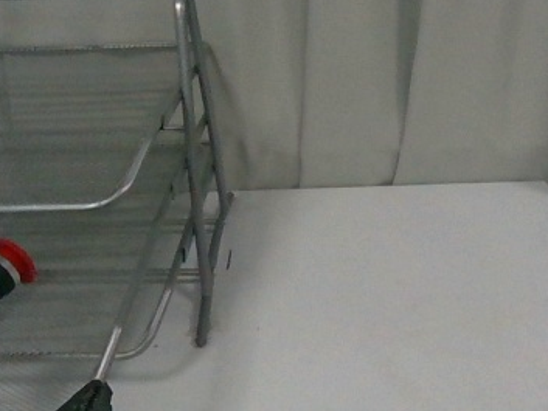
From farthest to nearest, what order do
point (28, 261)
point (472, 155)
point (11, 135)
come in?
point (472, 155) → point (11, 135) → point (28, 261)

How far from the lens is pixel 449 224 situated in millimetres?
670

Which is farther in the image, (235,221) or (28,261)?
(235,221)

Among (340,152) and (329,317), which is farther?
(340,152)

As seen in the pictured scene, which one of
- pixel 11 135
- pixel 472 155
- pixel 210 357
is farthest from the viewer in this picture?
pixel 472 155

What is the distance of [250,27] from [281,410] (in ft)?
1.321

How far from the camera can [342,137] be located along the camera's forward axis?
0.721 metres

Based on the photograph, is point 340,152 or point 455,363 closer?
point 455,363

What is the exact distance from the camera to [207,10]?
0.653 m

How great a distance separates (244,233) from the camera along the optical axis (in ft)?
2.185

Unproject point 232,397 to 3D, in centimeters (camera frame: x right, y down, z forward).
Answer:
(-3.1, 14.4, 45.4)

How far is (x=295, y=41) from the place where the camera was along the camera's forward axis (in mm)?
669

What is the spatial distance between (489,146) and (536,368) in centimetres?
33.1

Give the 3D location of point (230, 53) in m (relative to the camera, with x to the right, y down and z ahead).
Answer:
(-0.046, -0.162, 0.674)

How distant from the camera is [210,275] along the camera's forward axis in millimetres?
546

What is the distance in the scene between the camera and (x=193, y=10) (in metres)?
0.525

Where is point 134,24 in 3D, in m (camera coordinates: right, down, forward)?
(-0.145, -0.188, 0.658)

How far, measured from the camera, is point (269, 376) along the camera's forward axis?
1.553ft

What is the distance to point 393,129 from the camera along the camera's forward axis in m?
0.719

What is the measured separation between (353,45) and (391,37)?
1.66 inches

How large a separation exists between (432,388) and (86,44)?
19.38 inches

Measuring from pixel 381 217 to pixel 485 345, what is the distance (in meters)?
0.223

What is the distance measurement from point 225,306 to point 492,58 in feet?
1.300
